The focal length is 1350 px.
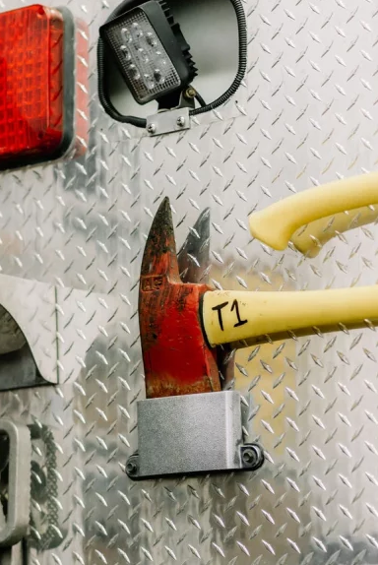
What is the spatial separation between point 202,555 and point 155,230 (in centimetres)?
63

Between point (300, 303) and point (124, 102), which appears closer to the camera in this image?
point (300, 303)

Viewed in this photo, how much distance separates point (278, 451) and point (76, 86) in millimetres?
909

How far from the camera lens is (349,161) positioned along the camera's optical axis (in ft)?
8.21

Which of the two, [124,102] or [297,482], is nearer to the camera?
[297,482]

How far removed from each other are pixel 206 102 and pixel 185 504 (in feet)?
2.65

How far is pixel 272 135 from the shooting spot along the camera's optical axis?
260 centimetres

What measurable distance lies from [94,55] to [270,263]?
644 millimetres

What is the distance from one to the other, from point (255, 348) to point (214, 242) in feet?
0.77

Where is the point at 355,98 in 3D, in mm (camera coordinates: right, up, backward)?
(311, 342, -2529)

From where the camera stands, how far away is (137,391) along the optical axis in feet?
8.67

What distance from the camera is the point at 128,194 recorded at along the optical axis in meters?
2.74

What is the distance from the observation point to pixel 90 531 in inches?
104

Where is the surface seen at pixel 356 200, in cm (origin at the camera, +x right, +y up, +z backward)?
(30, 15, -242)

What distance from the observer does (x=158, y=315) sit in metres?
2.57

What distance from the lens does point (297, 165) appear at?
2.56 m

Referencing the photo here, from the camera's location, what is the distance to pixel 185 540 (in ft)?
8.27

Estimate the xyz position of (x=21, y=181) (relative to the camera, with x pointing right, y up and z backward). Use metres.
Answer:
(-0.36, 0.22, -2.89)

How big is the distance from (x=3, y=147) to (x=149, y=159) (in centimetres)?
33

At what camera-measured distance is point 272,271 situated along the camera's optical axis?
2.54 meters
